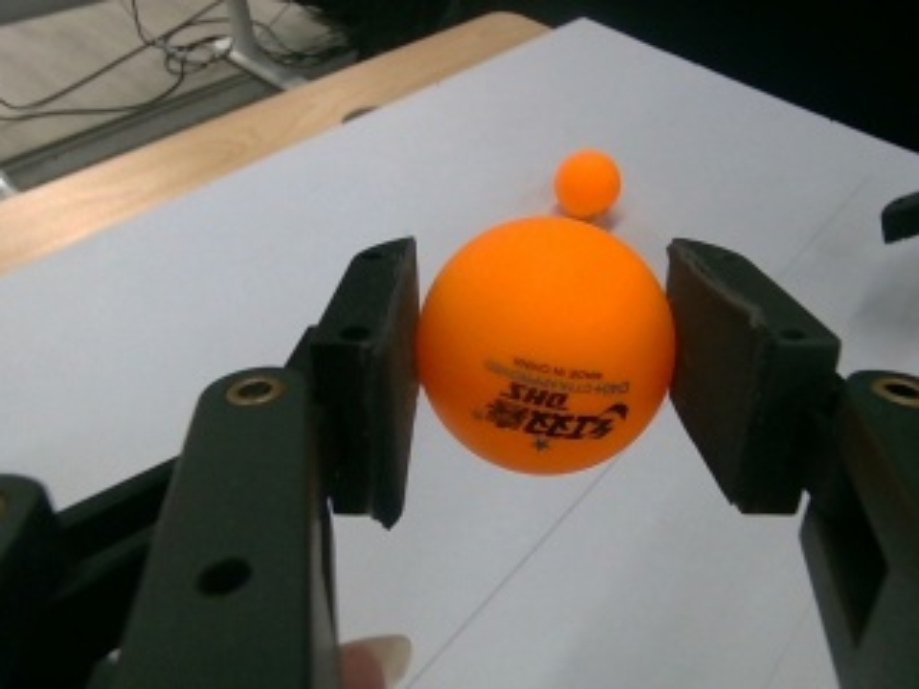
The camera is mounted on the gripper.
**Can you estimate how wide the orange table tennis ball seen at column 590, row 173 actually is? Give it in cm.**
roughly 4.0 centimetres

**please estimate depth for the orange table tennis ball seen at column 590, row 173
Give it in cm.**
Somewhere near 36.2 centimetres.

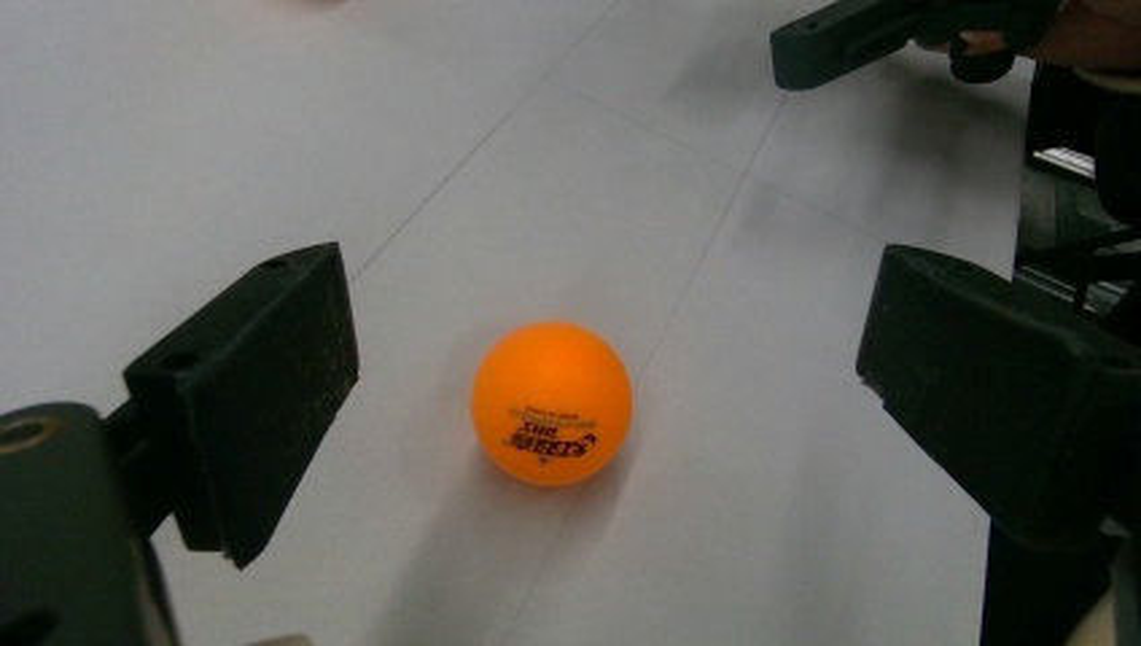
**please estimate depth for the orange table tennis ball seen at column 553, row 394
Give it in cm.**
Somewhere near 13.0 centimetres.

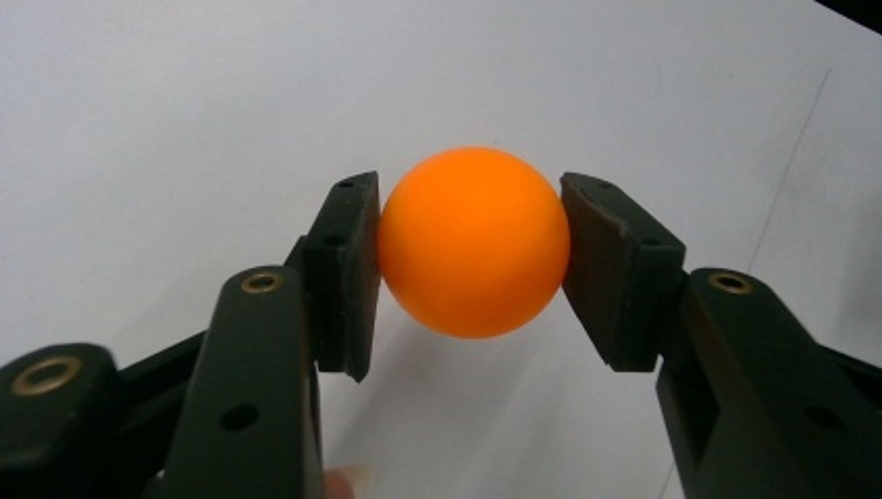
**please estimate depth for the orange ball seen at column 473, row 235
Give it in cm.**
Somewhere near 8.4 centimetres.

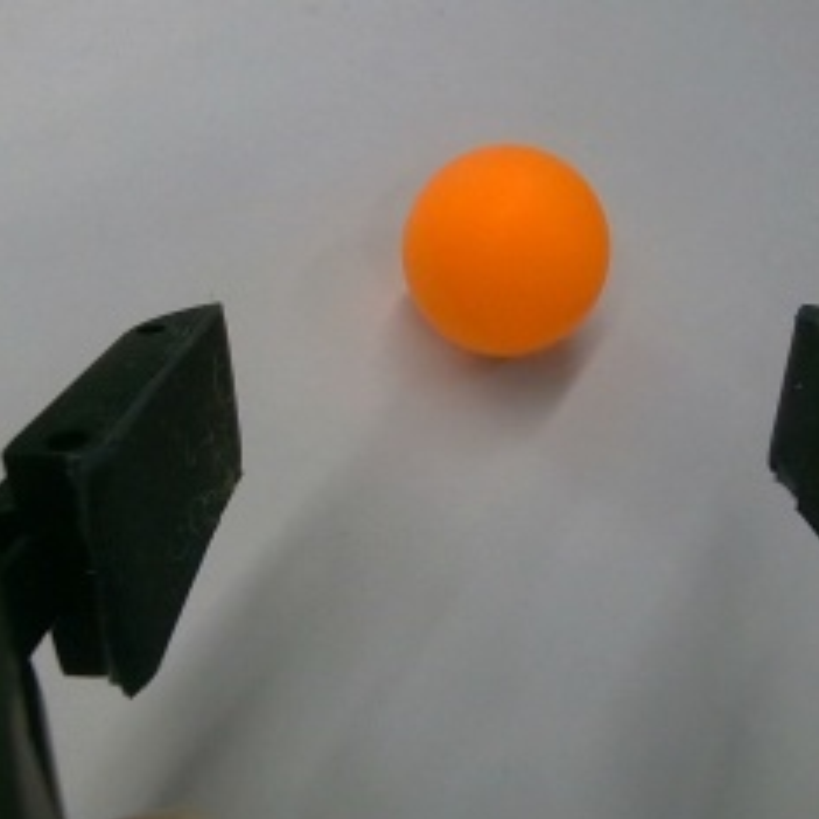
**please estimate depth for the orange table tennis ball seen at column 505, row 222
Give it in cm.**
Somewhere near 13.1 centimetres.

